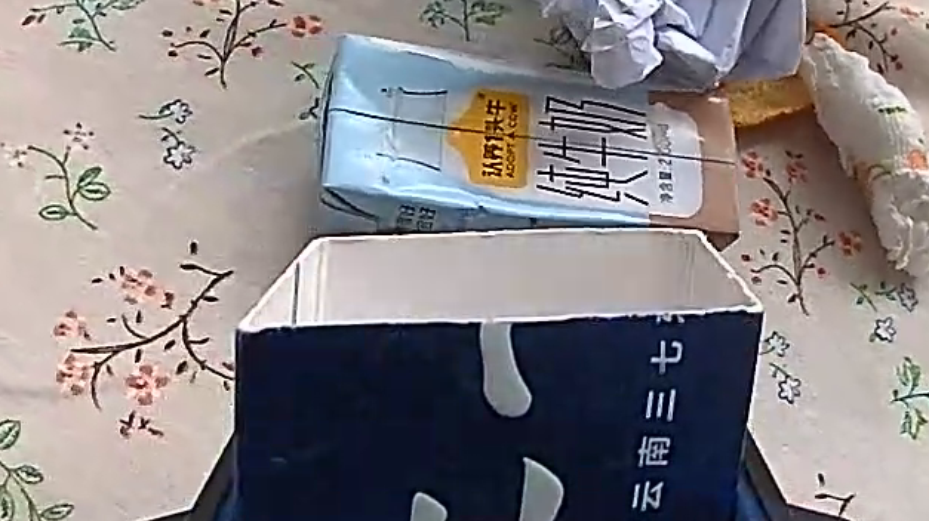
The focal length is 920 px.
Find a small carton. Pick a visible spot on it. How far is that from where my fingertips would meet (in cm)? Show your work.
Where the fingertips would meet: at (487, 454), depth ≈ 13.1 cm
Small carton: at (436, 141), depth ≈ 24.3 cm
Forward = object depth - fingertip depth = 24.3 - 13.1 = 11.2 cm
Right of the fingertips ≈ -1.4 cm
Down from the fingertips ≈ -5.5 cm
Straight-line distance = √(forward² + right² + down²) = √(11.2² + (-1.4)² + (-5.5)²) = 12.6 cm
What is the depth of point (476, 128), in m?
0.247
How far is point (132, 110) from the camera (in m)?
0.260
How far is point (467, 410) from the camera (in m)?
0.092
